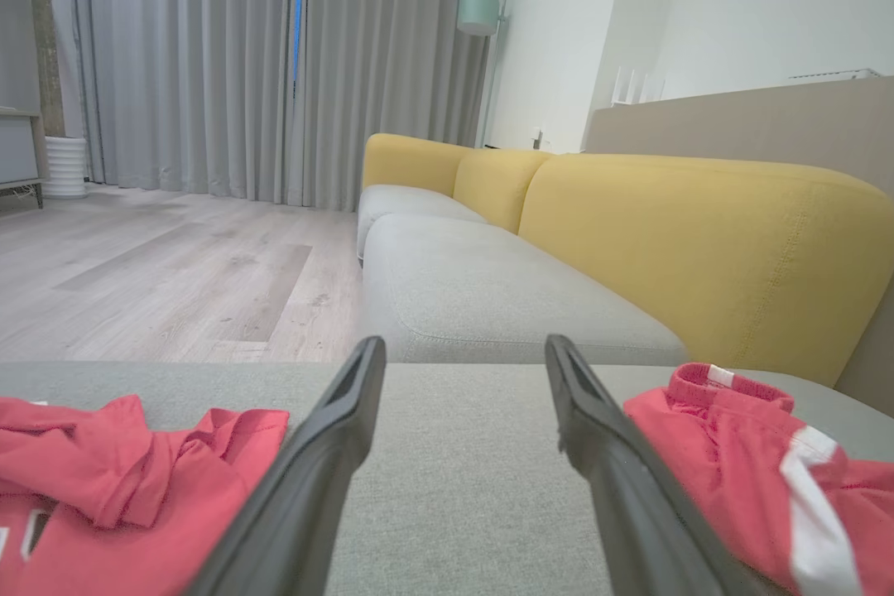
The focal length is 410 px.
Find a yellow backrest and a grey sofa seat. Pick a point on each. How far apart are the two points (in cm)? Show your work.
Yellow backrest: at (747, 247), depth ≈ 69.9 cm
Grey sofa seat: at (472, 295), depth ≈ 70.7 cm
Offset in the image plane ≈ 49.1 cm
Depth offset = 70.7 − 69.9 = 0.8 cm
Straight-line distance = √(offset in the image plane² + depth offset²) = √(49.1² + 0.8²) = 49.1 cm
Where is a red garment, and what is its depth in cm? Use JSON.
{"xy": [148, 487], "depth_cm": 17.5}
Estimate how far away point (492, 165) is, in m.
2.012
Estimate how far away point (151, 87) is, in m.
2.818
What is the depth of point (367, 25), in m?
3.014
